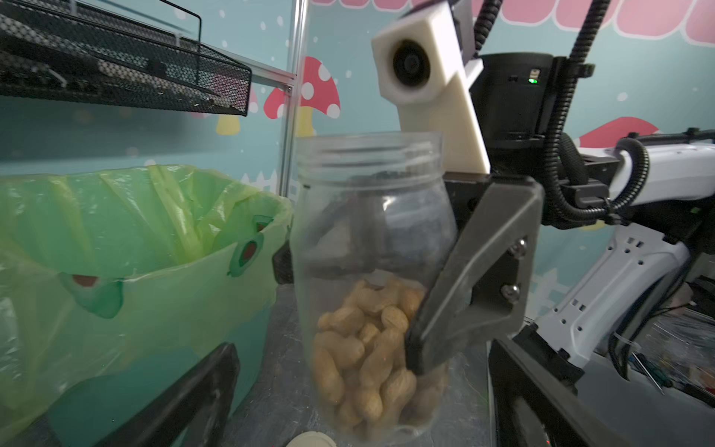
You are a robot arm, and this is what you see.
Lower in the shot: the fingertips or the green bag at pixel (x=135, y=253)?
the fingertips
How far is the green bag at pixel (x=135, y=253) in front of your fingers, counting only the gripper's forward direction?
0.181 m
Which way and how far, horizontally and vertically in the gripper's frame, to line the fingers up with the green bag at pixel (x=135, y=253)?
left by 0.265 m, down by 0.080 m
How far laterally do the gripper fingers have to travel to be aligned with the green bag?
left by 0.265 m
